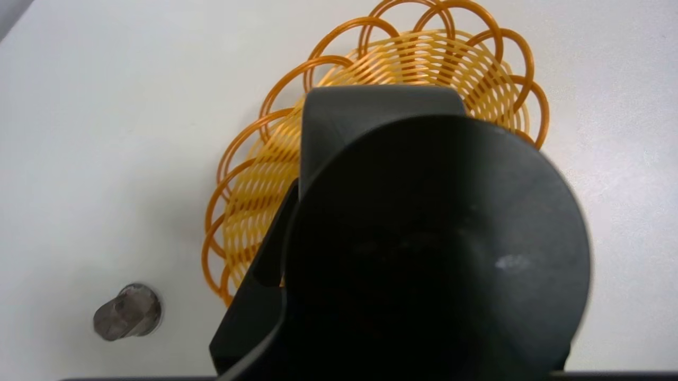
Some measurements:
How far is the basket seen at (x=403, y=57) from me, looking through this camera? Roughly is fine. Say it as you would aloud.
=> eighteen centimetres
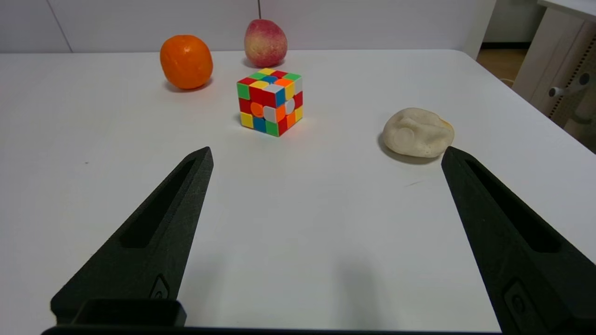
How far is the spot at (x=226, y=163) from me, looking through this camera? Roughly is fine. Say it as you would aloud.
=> thirty-two centimetres
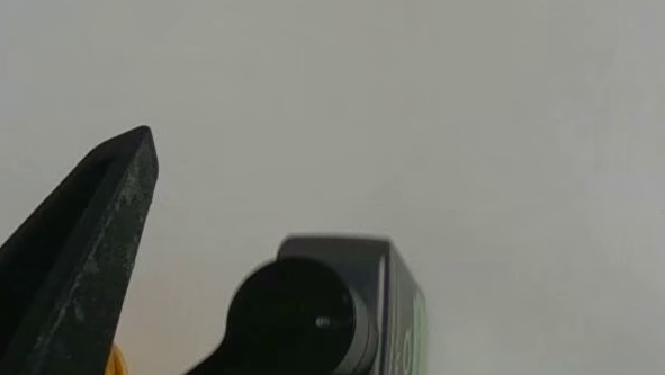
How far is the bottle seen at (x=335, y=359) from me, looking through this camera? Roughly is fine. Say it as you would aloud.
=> sixteen centimetres
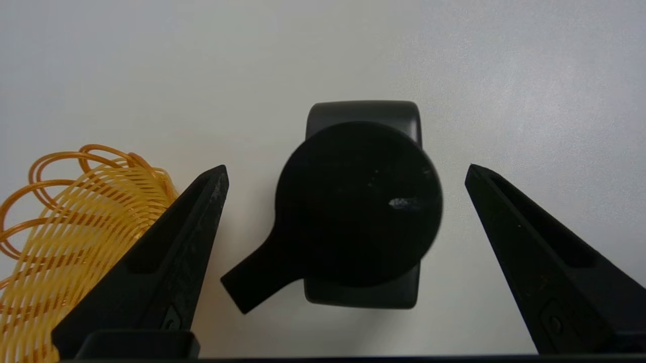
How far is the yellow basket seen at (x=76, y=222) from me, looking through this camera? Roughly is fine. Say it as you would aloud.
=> nineteen centimetres
